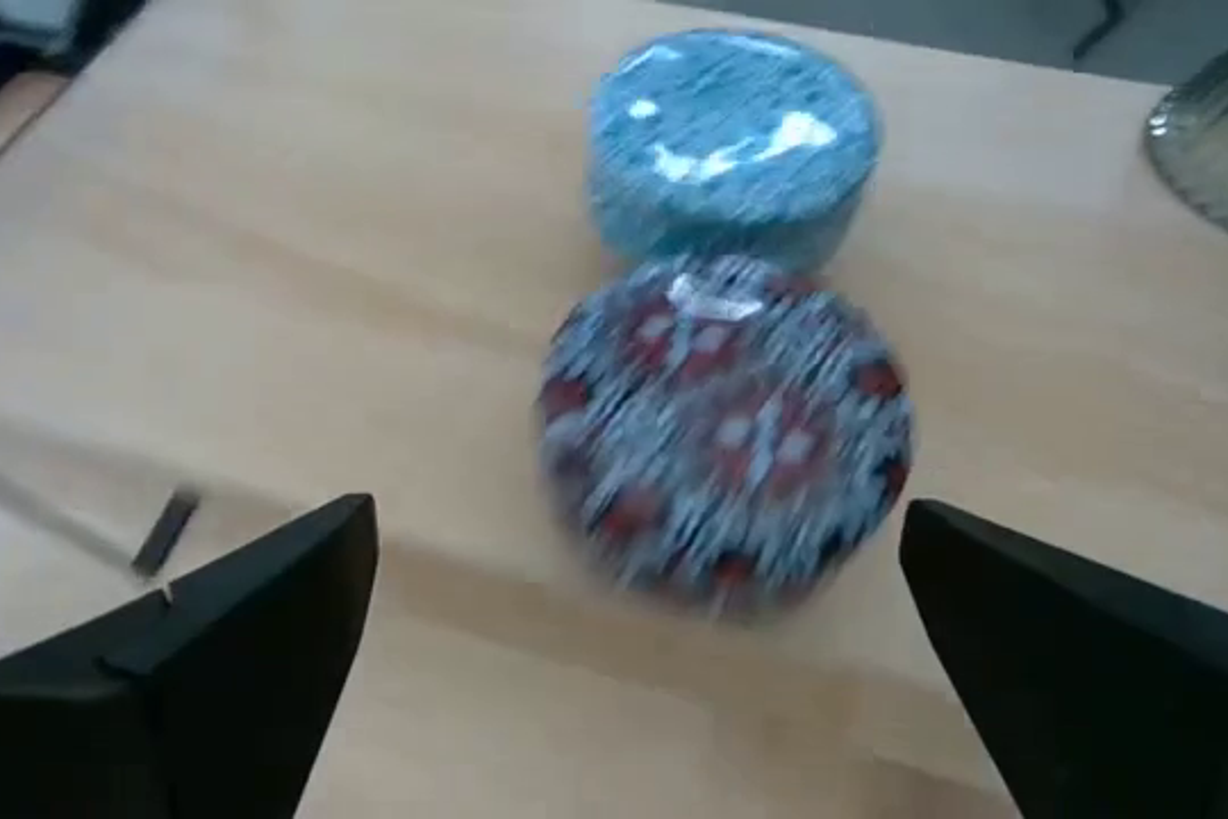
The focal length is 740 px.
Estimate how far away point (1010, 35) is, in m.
1.811
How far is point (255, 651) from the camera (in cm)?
7.4
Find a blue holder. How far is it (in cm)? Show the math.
Position in the image: (733, 139)
Edges: (592, 139), (876, 153)
Span in pixels = sqrt((876 - 592)**2 + (153 - 139)**2) = 284 px
Actual span ~ 5.6 cm
Depth = focal length * actual span / span in pixels = 740 * 5.6 / 284 = 14.6 cm
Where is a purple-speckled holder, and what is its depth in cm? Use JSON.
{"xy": [726, 428], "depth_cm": 12.0}
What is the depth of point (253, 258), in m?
0.182
